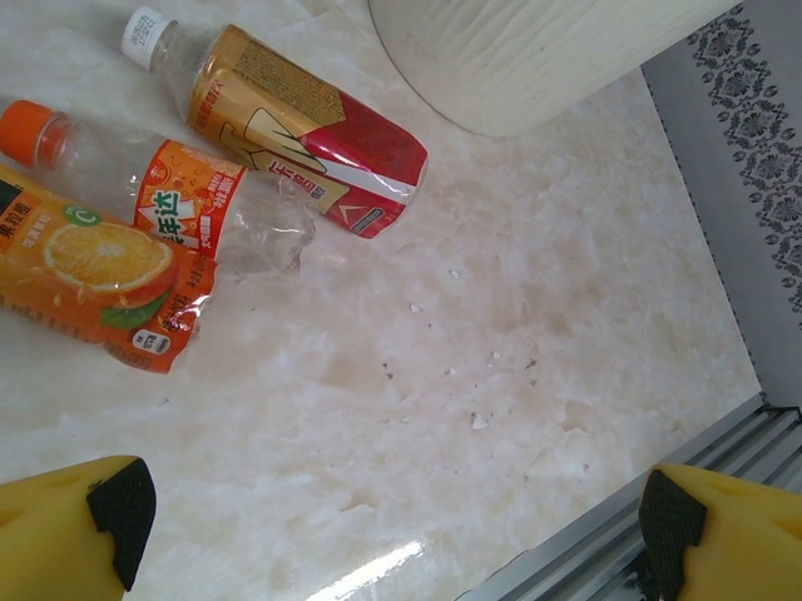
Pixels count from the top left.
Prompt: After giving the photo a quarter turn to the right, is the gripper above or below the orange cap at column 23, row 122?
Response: below

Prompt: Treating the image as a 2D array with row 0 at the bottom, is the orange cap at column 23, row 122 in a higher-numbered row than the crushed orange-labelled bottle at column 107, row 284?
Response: yes

